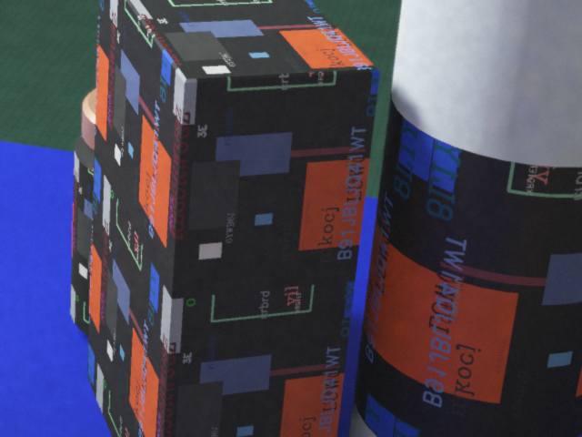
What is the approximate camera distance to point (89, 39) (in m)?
2.579

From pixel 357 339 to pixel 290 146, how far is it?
203mm

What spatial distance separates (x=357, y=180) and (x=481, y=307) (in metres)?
0.055

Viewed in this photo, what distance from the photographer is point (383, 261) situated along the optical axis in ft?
1.725

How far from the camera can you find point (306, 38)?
1.665 ft

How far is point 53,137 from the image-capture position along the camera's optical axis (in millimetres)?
2243

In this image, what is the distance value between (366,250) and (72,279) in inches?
6.15

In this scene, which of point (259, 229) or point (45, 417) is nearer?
point (259, 229)

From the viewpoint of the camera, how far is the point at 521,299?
498 mm

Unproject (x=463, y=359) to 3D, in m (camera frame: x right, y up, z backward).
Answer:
(0.055, -0.045, -0.512)

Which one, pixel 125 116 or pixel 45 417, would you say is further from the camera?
pixel 45 417

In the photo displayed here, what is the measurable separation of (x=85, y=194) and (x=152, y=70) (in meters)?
0.134

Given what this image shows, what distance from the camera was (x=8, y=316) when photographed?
67.1 cm

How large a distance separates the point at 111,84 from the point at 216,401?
116mm

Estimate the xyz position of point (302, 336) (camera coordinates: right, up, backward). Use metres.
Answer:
(0.004, -0.039, -0.527)

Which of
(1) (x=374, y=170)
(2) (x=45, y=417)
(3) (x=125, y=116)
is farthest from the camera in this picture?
(1) (x=374, y=170)

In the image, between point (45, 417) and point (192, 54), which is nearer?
point (192, 54)

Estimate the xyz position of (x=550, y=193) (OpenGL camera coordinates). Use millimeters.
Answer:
(78, 7, -481)

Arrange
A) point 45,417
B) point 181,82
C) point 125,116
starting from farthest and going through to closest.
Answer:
point 45,417 > point 125,116 > point 181,82

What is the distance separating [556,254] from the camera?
1.613 ft

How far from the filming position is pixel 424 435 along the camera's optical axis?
20.86 inches

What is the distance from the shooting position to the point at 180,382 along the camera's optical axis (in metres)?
0.519

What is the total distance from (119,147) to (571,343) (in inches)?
6.55
